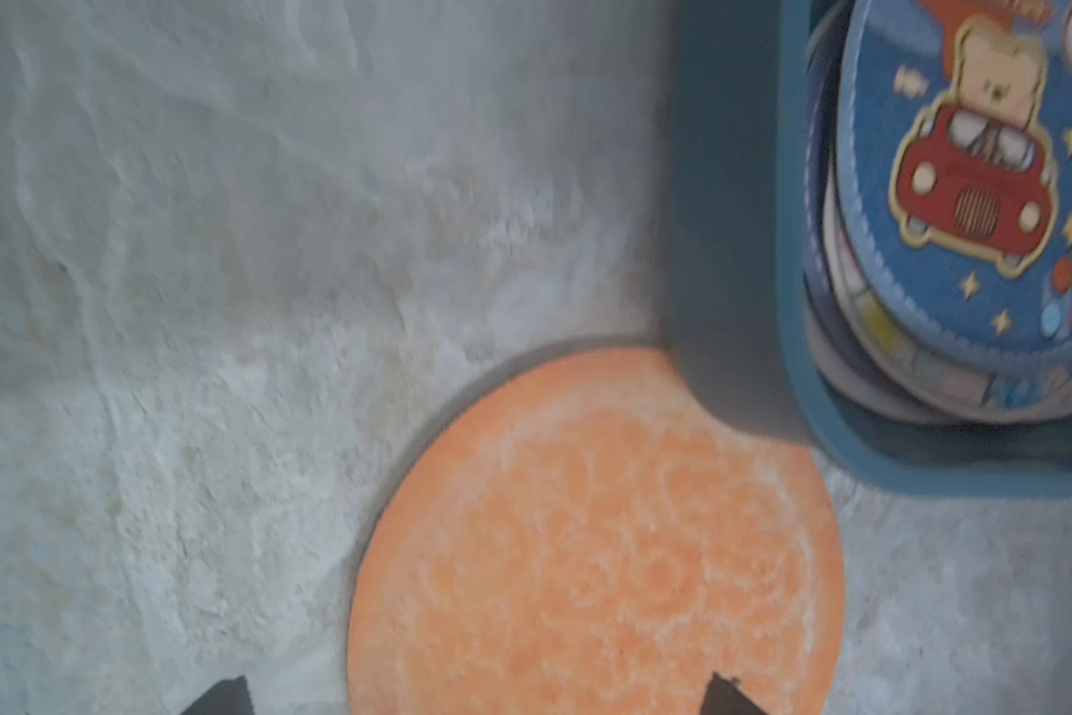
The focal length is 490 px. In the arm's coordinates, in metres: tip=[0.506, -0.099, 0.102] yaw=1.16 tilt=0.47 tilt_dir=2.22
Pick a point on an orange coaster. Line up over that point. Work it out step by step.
Orange coaster: pixel (606, 554)
Spot straight below the gripper: (427, 543)
Gap right in the image ≈ 0.072 m
Gap up in the image ≈ -0.012 m
Image right, in the arm's axes = (cos(yaw), sin(yaw)) = (cos(1.16), sin(1.16)) = (0.399, 0.917)
Image up, in the arm's axes = (-sin(yaw), cos(yaw)) = (-0.917, 0.399)
Move = gap right * image right + gap up * image up = 0.072 * (0.399, 0.917) + (-0.012) * (-0.917, 0.399) = (0.040, 0.061) m
Goal = tip + move = (0.506, -0.099) + (0.040, 0.061) = (0.546, -0.038) m
Distance to move = sqrt(0.040^2 + 0.061^2) = 0.073 m
Lined up before moving (within 0.02 m)? 0.073 >= 0.02, so no
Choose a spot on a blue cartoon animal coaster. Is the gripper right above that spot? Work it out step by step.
Blue cartoon animal coaster: pixel (1011, 135)
Spot straight below the gripper: (427, 543)
Gap right in the image ≈ 0.216 m
Gap up in the image ≈ 0.138 m
Image right, in the arm's axes = (cos(yaw), sin(yaw)) = (cos(1.16), sin(1.16)) = (0.399, 0.917)
Image up, in the arm's axes = (-sin(yaw), cos(yaw)) = (-0.917, 0.399)
Move = gap right * image right + gap up * image up = 0.216 * (0.399, 0.917) + 0.138 * (-0.917, 0.399) = (-0.040, 0.253) m
Goal = tip + move = (0.506, -0.099) + (-0.040, 0.253) = (0.466, 0.154) m
Distance to move = sqrt((-0.040)^2 + 0.253^2) = 0.256 m
Lined up (within 0.02 m)? 0.256 >= 0.02, so no
